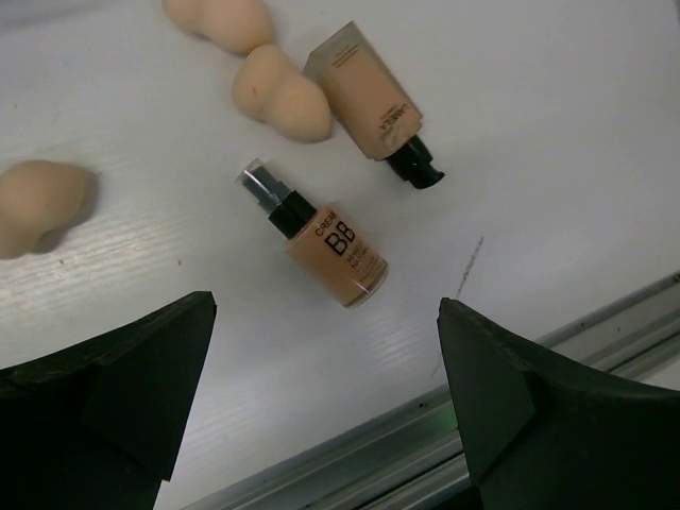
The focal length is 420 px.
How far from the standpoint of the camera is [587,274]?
306 mm

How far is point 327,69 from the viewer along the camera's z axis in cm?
22.2

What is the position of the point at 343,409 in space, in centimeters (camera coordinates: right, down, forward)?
(0.2, 9.6, 26.5)

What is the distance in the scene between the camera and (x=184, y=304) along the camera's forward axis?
5.07 inches

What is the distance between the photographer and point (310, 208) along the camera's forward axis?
0.754 feet

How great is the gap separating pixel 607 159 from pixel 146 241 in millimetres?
321

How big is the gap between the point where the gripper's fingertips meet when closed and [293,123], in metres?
0.12

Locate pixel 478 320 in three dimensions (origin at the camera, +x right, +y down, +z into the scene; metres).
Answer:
(0.038, 0.017, 0.115)

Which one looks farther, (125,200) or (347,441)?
(347,441)

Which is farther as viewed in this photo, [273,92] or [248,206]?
[248,206]

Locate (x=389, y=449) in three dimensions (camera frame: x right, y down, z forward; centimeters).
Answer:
(3.3, 12.7, 27.5)

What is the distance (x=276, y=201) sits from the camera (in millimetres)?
224

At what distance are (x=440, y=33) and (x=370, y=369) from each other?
0.726ft

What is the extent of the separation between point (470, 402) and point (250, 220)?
170 millimetres

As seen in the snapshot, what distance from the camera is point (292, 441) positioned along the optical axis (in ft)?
0.85

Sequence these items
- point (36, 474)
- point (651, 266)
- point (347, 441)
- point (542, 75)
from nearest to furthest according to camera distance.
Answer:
point (36, 474)
point (347, 441)
point (542, 75)
point (651, 266)

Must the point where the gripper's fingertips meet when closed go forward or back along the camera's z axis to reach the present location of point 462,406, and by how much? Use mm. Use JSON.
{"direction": "back", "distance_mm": 31}

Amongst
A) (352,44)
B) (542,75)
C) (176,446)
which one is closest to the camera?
(176,446)

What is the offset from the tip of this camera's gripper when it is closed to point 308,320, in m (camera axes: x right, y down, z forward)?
(-0.013, 0.021, 0.107)

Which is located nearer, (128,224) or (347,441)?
(128,224)

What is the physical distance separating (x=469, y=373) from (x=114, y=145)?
21.5 cm

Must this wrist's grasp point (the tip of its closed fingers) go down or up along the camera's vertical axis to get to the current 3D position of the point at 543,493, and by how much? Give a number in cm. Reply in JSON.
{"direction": "down", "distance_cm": 2.6}

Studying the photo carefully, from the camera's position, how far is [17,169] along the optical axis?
0.629 feet

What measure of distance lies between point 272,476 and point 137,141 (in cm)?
21.3

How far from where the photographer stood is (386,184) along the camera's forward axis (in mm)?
264

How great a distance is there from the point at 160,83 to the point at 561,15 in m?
0.27

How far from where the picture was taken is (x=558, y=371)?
8.1 centimetres
